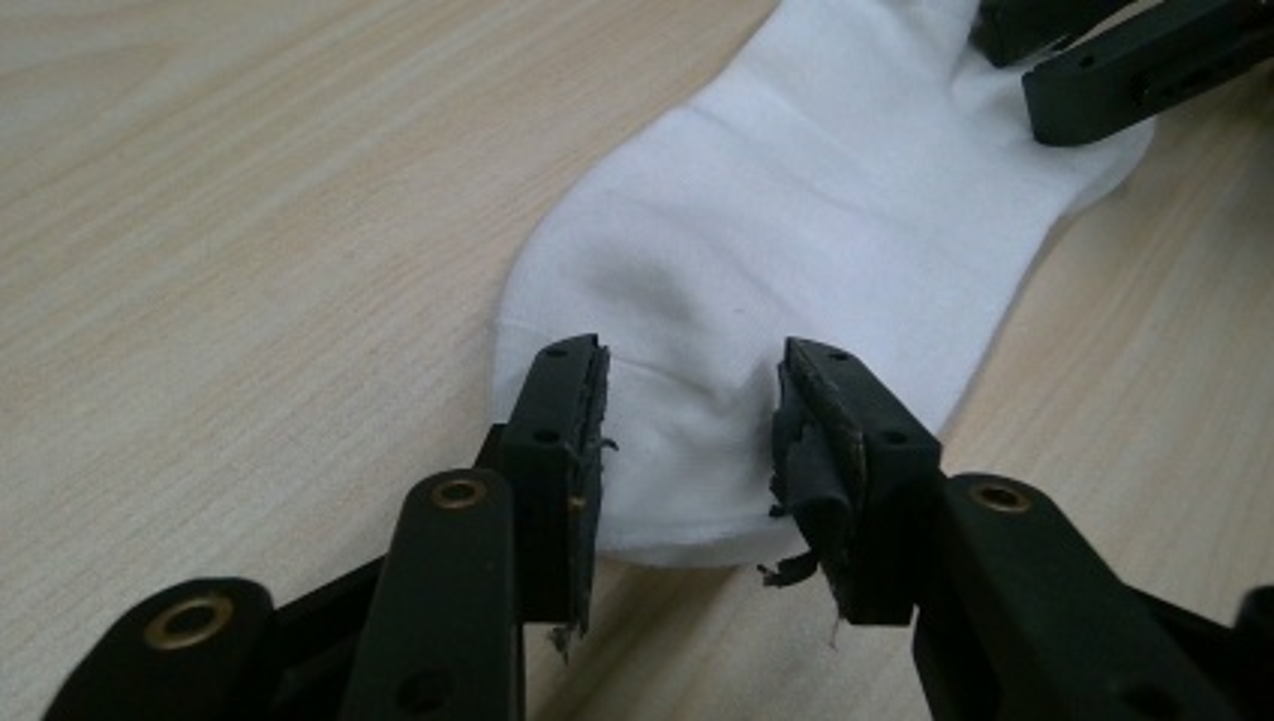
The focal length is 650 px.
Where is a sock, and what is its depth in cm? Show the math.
Location: (812, 226)
Opposite edges: (674, 109), (947, 417)
Size in pixels = sqrt((947 - 674)^2 + (417 - 109)^2) = 412 px
Actual size ≈ 8.8 cm
Distance = focal length * actual size / size in pixels = 650 * 8.8 / 412 = 13.9 cm
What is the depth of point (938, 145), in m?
0.16
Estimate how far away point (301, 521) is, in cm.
10.1
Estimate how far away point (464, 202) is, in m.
0.13
